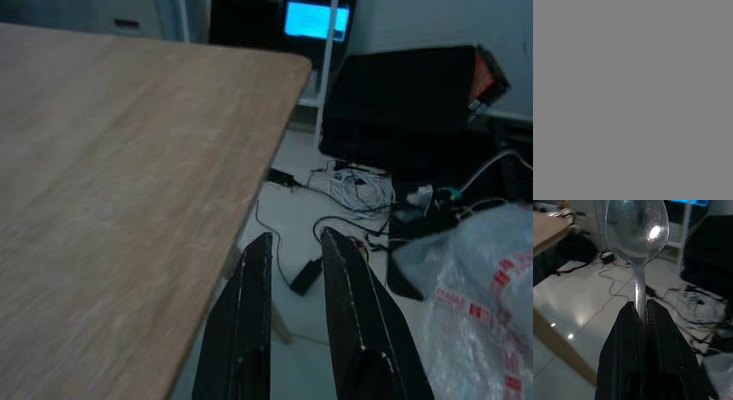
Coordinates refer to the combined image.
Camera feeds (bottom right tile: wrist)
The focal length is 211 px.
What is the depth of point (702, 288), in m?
1.138
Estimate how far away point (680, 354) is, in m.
0.069
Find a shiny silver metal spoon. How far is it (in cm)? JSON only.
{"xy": [636, 221], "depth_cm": 12.7}
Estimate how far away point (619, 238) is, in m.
0.128
